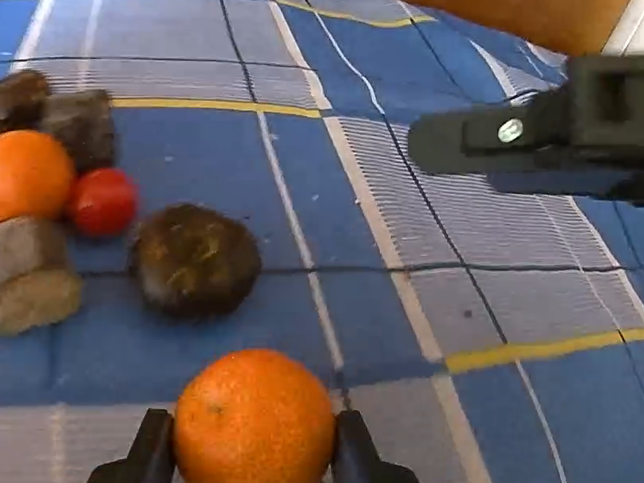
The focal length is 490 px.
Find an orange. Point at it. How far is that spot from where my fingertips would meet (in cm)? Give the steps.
Where the fingertips would meet: at (249, 422), depth ≈ 13.1 cm
Orange: at (252, 420), depth ≈ 10.1 cm
Ahead = object depth - fingertip depth = 10.1 - 13.1 = -3.0 cm
Right of the fingertips ≈ 0.1 cm
Down from the fingertips ≈ -0.8 cm
Total distance = sqrt(ahead^2 + right^2 + down^2) = sqrt((-3.0)^2 + 0.1^2 + (-0.8)^2) = 3.1 cm
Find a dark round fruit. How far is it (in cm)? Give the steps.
Position in the image: (195, 261)
Edge pixels: (135, 237), (250, 289)
Span in pixels = sqrt((250 - 135)^2 + (289 - 237)^2) = 126 px
Actual span ≈ 4.1 cm
Distance = focal length * actual span / span in pixels = 490 * 4.1 / 126 = 15.9 cm
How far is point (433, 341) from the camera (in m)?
0.184
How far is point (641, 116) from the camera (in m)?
0.065
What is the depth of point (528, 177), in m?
0.112
